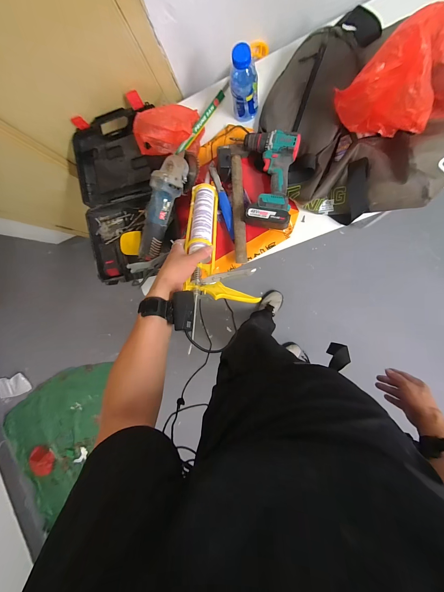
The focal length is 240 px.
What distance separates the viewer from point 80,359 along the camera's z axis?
6.564 feet

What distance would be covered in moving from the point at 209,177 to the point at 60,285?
1.745 meters

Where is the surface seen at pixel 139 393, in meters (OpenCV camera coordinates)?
(-0.127, 0.150, 0.368)

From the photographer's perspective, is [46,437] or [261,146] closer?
[261,146]

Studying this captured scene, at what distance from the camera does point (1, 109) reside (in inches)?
24.14

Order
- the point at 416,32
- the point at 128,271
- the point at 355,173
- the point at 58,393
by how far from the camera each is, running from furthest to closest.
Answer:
1. the point at 58,393
2. the point at 128,271
3. the point at 355,173
4. the point at 416,32

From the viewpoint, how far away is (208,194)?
594 millimetres

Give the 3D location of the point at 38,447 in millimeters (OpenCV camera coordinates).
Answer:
(-1347, 1114, 1753)

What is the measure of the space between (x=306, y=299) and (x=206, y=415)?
1115 millimetres

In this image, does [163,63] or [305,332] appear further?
[305,332]

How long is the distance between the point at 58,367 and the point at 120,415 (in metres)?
1.957

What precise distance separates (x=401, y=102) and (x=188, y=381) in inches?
32.02

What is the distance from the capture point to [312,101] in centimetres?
58.2

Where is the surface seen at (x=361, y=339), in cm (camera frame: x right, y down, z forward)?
(105.3, 32.7, 180.7)

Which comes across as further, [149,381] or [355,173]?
[355,173]

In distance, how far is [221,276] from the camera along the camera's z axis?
18.89 inches

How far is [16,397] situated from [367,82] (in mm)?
2510

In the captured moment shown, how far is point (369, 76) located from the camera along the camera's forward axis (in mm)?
438

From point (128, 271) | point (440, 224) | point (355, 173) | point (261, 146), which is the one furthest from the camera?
point (440, 224)

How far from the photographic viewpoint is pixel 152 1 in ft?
1.605

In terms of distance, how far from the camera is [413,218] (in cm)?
141.6

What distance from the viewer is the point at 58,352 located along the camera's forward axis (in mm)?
1920

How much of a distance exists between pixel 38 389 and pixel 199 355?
1.582 meters
